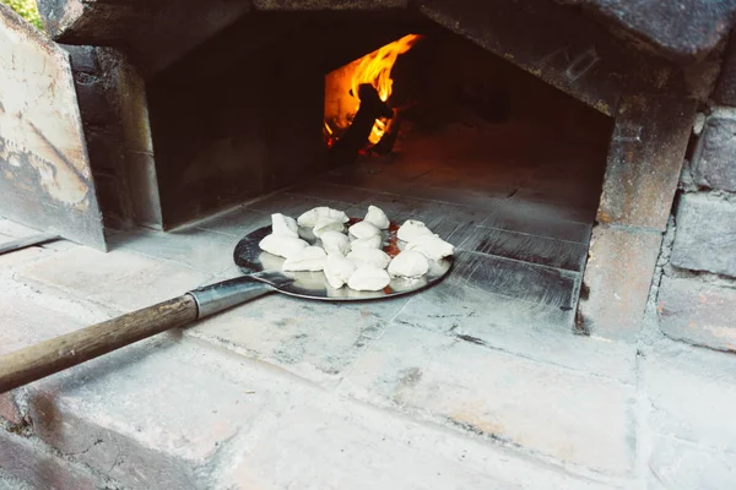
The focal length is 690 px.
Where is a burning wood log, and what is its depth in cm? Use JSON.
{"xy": [360, 126], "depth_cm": 129.7}
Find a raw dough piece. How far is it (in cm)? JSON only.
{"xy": [319, 214], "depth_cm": 89.7}
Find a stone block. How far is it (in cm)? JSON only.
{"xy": [498, 398], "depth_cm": 63.1}
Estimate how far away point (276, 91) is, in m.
1.049
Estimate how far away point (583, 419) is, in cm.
61.4
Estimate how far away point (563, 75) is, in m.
0.664
